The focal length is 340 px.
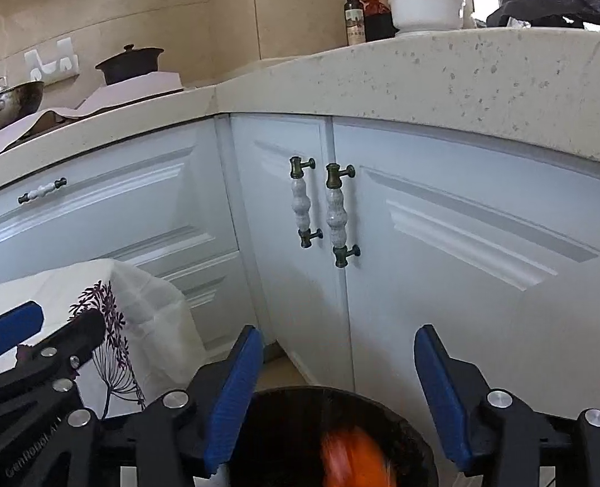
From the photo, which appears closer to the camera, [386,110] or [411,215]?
[386,110]

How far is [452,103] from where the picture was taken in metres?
0.177

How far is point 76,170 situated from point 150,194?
0.175 meters

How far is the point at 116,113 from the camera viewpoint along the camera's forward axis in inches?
22.38

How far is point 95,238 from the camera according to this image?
647 millimetres

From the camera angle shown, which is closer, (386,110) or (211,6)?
(386,110)

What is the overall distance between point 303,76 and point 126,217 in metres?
0.521

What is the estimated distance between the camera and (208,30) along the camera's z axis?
106.4cm

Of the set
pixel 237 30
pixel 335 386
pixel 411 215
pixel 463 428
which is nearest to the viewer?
pixel 463 428

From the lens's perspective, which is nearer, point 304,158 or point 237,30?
point 304,158

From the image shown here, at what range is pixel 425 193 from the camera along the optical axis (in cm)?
26.7

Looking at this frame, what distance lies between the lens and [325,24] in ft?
2.514

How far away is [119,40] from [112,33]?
0.045m

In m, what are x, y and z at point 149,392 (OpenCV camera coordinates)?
(-0.200, 0.190, 0.386)

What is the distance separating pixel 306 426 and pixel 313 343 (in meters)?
0.269

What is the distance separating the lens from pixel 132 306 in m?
0.399

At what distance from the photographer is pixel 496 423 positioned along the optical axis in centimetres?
6.4

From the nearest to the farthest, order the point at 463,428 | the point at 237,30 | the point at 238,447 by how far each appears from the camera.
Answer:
the point at 463,428 < the point at 238,447 < the point at 237,30

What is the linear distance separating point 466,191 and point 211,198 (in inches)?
24.19

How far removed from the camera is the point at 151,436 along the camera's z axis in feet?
0.213

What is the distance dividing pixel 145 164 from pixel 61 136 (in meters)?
0.197

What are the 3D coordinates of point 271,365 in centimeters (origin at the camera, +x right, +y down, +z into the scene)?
(-8.9, 36.2, 98.2)

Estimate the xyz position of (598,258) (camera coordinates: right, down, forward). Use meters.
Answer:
(0.171, 0.008, 0.143)
